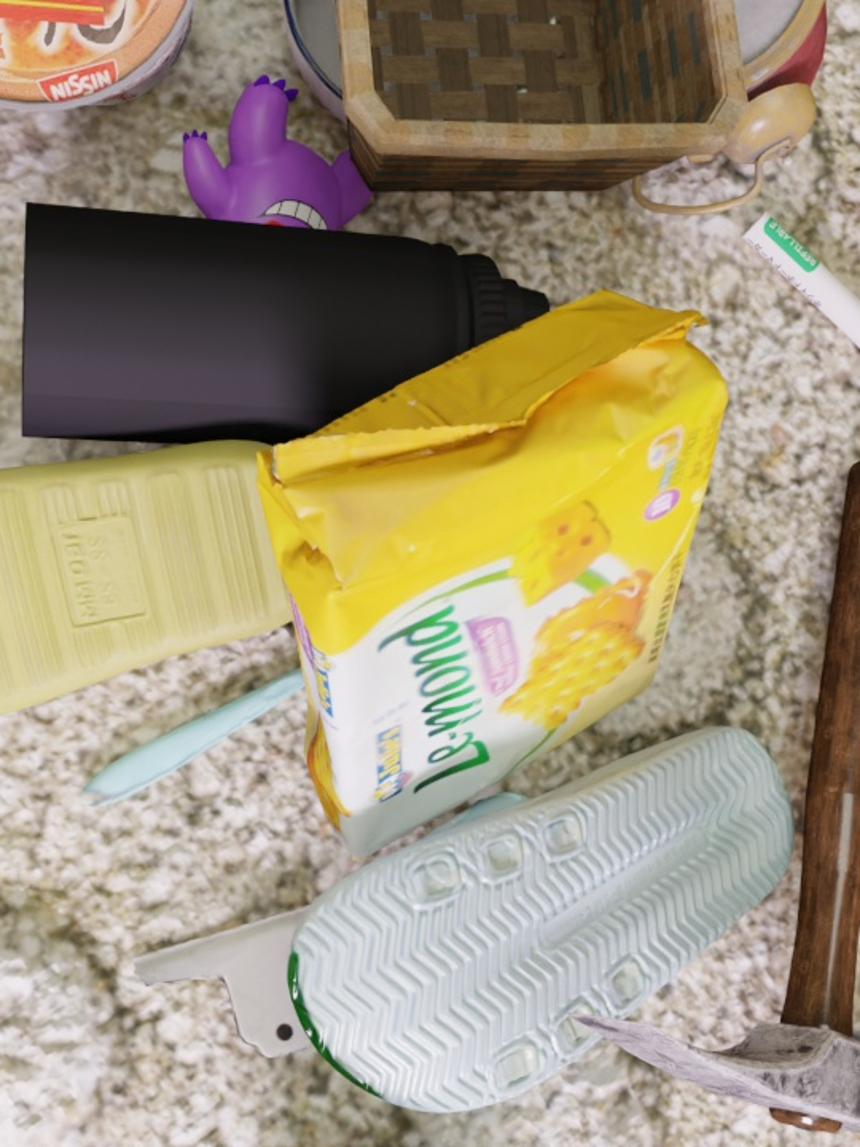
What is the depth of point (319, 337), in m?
0.527
